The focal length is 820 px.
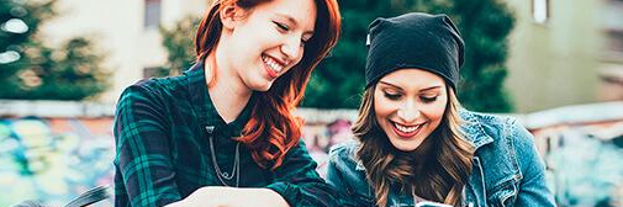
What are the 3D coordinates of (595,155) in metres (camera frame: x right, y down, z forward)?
(3.37, 0.62, 9.70)

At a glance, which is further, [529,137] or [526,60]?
[526,60]

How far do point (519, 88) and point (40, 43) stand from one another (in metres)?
7.09

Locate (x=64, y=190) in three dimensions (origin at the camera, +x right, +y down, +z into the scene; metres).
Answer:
(-2.81, 0.99, 9.39)

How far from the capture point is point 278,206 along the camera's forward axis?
4.59 feet

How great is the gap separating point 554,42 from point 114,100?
7.01 metres

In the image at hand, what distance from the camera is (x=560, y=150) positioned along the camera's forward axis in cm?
978

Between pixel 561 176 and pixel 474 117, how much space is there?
28.2 feet

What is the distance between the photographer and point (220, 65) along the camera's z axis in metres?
1.54

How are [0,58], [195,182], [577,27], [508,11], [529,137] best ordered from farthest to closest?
[577,27] → [508,11] → [0,58] → [529,137] → [195,182]

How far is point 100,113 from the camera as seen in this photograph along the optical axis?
9172mm

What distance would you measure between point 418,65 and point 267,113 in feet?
1.01

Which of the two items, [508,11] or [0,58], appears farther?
[508,11]

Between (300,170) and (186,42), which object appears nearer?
(300,170)

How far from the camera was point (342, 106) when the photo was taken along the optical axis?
1012 cm

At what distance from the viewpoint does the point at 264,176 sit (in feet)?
5.08

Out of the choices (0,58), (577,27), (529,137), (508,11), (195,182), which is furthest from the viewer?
(577,27)

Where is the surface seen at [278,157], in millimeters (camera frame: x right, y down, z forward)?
(-63, 101, 1549)

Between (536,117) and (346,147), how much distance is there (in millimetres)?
8490

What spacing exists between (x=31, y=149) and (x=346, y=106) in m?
3.72

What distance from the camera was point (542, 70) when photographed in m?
13.0

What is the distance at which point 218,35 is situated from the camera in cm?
158

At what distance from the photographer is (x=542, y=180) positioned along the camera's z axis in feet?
5.58
